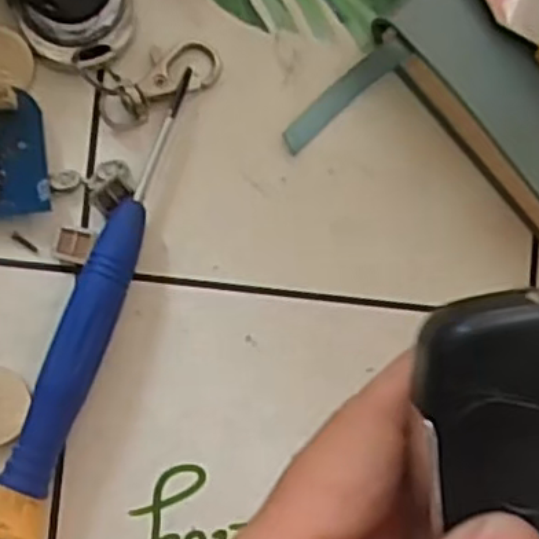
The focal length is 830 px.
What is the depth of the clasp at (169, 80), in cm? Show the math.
Opposite edges: (122, 102), (219, 57)
Physical span ≈ 2.7 cm
Span in pixels = √((219 − 122)² + (102 − 57)²) = 107 px
Distance from the camera = focal length × physical span ÷ span in pixels = 830 × 2.7 ÷ 107 = 20.9 cm
